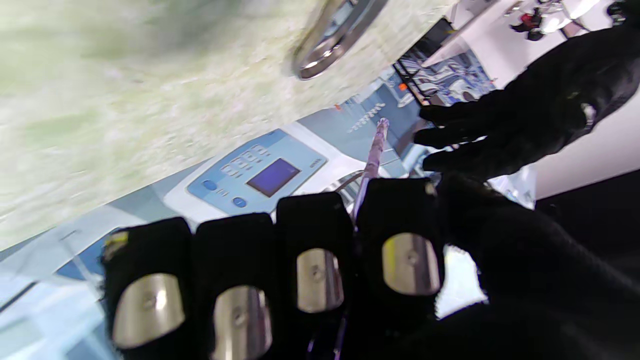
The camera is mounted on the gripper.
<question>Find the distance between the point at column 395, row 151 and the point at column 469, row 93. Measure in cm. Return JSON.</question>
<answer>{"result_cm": 170.2}</answer>
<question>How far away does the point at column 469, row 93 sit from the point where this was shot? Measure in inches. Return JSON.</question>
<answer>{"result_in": 90.4}</answer>
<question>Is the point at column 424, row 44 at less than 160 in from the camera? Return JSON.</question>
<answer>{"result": true}</answer>
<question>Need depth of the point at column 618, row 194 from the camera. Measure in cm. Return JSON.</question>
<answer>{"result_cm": 286.9}</answer>
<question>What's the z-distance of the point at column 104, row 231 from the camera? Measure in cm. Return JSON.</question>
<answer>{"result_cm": 45.2}</answer>
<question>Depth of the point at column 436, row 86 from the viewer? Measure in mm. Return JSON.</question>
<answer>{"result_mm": 1895}</answer>
